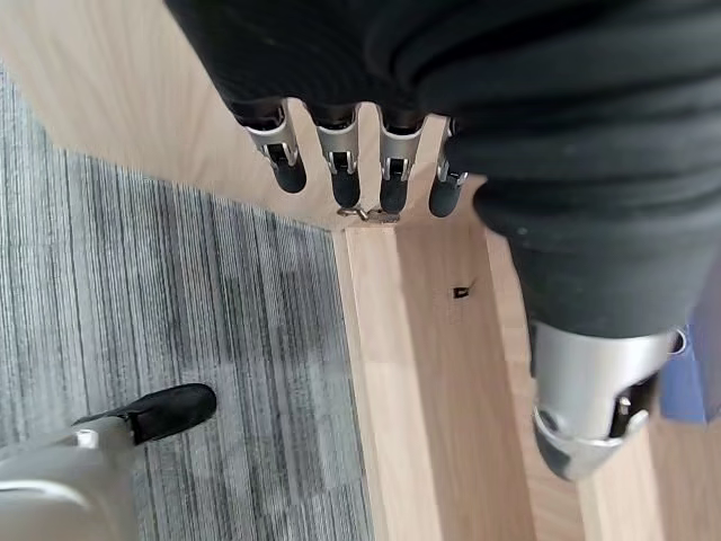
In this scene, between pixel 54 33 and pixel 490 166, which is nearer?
pixel 490 166

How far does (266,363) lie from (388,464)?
28.1 cm

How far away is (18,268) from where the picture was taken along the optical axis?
48.7 centimetres

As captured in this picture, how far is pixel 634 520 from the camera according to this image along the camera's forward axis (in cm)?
29.4

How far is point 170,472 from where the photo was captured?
53.5 centimetres

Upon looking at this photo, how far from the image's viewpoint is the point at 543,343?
2.57 inches

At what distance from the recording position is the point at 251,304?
0.617m

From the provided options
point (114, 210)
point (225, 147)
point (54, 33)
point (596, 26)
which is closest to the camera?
point (596, 26)

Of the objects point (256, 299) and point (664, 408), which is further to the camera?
point (256, 299)

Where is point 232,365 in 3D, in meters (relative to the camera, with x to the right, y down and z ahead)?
(-0.227, 0.126, 0.592)

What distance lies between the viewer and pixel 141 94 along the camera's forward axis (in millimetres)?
351

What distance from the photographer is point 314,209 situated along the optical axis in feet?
1.954

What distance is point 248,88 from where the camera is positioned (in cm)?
8.0

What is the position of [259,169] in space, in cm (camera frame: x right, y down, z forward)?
(-14.9, -16.4, 48.4)

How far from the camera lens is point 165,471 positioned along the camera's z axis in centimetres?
53.2

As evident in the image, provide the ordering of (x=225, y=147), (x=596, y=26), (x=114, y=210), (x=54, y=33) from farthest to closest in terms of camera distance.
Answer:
1. (x=114, y=210)
2. (x=225, y=147)
3. (x=54, y=33)
4. (x=596, y=26)

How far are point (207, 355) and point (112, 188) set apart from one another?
29.5 cm

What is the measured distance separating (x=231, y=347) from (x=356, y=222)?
0.303 metres

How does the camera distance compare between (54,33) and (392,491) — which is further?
(392,491)

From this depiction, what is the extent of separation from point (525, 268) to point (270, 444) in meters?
0.635

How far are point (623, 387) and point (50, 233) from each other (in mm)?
676

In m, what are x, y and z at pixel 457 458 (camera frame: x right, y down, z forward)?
(0.173, 0.328, 0.693)

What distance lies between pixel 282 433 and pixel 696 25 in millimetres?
667
